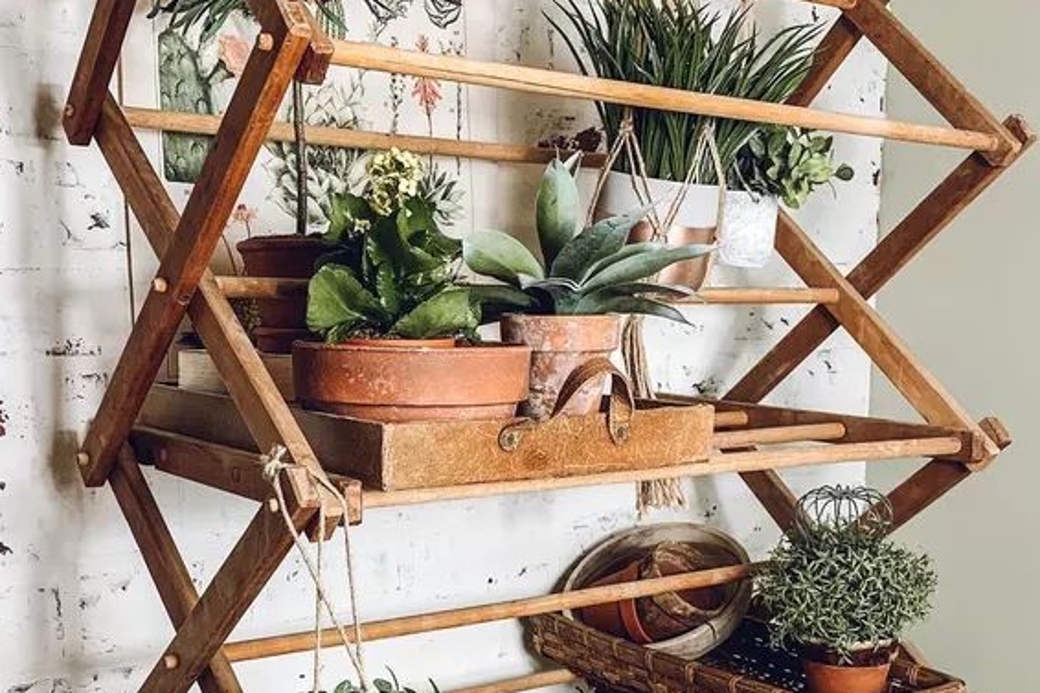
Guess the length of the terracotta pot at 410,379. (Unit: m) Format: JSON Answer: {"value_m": 0.202}
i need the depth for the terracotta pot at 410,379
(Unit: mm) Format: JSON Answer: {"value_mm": 1673}
